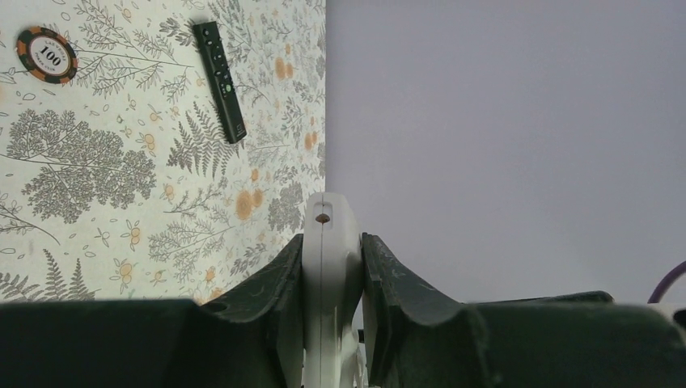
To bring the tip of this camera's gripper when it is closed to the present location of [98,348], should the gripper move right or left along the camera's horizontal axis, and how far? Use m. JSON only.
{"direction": "left", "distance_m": 0.020}

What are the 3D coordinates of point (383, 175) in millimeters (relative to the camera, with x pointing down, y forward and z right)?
(-57, 869, 96)

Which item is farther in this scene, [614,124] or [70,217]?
[614,124]

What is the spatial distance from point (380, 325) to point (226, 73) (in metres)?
0.447

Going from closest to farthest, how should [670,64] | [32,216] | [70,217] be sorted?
[32,216] < [70,217] < [670,64]

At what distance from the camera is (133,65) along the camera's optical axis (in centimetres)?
33.4

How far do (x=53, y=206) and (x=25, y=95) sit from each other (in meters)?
0.083

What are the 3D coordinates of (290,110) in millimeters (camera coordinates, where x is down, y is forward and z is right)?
(-170, 675, -104)

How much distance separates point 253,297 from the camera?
7.9 centimetres

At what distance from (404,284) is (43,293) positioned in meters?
0.308

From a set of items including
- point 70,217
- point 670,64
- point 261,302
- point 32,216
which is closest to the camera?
point 261,302

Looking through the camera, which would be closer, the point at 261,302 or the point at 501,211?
the point at 261,302

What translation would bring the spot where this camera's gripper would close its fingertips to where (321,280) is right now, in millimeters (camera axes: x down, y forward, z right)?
(7, -41, -5)

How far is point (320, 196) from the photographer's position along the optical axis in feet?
0.439

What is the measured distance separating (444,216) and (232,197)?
525mm

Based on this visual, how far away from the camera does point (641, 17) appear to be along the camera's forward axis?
2.244 ft

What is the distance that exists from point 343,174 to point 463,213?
309 millimetres

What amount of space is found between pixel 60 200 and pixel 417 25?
77.9 centimetres

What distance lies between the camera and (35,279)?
260 mm

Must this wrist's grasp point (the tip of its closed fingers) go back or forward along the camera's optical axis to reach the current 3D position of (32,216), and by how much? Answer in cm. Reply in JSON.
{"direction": "forward", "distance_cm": 10.7}

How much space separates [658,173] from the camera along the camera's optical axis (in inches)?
27.62

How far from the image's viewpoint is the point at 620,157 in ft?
2.356

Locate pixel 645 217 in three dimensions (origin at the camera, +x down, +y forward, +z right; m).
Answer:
(0.040, 0.715, 0.625)

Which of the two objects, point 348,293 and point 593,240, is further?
point 593,240

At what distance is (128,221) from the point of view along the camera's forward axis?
0.335 metres

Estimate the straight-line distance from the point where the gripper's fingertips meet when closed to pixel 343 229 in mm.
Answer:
32

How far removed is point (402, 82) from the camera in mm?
832
